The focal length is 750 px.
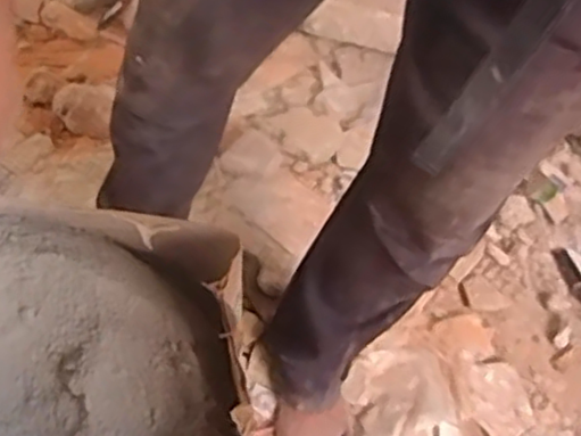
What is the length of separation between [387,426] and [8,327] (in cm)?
63.4

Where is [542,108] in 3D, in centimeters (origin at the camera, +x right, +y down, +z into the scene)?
(18.6, -8.7, 63.8)

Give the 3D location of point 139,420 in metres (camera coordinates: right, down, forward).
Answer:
(-0.109, 0.144, 0.537)

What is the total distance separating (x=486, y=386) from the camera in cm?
114.8

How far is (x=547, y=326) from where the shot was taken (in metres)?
1.214

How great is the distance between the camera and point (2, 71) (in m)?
0.420

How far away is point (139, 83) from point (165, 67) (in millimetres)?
43

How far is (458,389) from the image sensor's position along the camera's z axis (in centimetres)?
113.4

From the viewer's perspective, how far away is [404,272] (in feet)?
2.724

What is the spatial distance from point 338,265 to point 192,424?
0.374m

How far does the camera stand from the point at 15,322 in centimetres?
56.5

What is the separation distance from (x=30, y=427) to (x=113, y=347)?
85 mm

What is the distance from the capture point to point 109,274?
590 millimetres

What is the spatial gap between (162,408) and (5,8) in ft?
0.997

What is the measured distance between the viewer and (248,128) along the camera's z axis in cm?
125.5

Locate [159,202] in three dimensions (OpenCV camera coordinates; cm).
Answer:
(-16.7, -2.0, 94.2)

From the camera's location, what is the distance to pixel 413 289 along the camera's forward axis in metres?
0.883
